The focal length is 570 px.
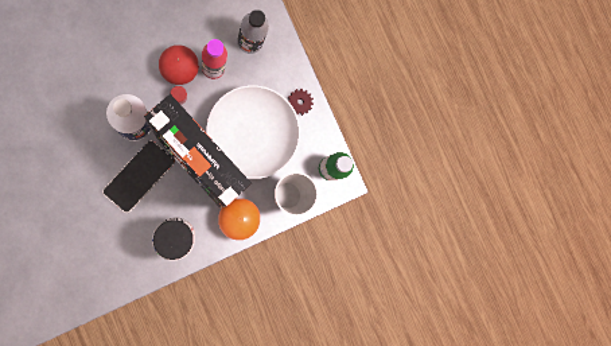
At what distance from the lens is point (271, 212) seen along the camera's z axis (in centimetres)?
116.7

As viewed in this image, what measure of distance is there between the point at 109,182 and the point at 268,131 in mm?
331

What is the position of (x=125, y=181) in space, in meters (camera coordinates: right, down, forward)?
(-0.353, 0.015, 1.110)

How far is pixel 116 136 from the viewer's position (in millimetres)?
1120

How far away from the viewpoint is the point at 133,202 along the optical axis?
43.72 inches

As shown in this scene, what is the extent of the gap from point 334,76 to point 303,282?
72.8cm

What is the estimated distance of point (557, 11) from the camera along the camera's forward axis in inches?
87.05

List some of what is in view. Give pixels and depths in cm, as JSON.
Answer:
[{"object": "bottle", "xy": [253, 31], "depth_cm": 106.1}, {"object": "box", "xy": [197, 152], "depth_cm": 85.7}, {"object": "cup", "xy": [296, 194], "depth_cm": 117.5}]

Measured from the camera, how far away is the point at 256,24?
1035 millimetres

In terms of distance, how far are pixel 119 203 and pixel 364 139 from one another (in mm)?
1105

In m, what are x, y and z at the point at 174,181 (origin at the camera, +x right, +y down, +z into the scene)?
(-0.264, 0.015, 1.136)

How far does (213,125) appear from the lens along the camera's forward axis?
1.125 metres

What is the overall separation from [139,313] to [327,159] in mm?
1055

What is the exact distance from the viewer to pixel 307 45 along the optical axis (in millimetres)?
2019

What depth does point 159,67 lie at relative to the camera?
109.9cm
